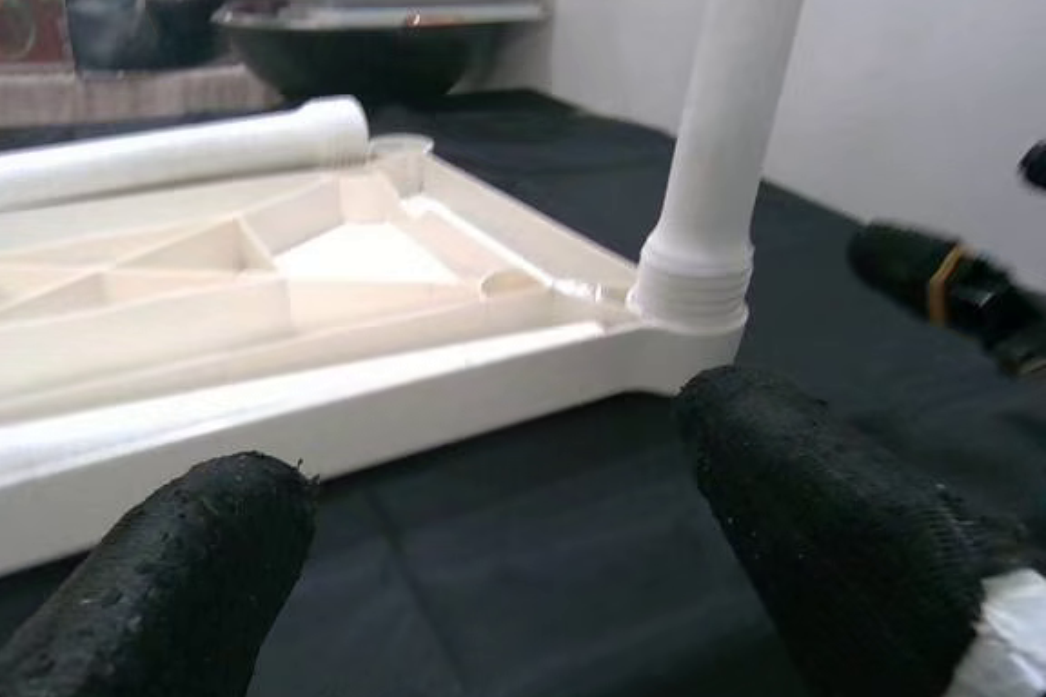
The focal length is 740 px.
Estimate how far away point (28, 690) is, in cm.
5.6
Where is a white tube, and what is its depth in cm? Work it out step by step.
Position in the image: (322, 133)
Edges: (120, 136), (127, 189)
Apparent size = √((127 - 120)² + (189 - 136)²) = 53 px
True size ≈ 3.1 cm
Depth = focal length · true size / apparent size = 740 · 3.1 / 53 = 43.3 cm
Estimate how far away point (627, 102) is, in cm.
74.0
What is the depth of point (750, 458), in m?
0.08
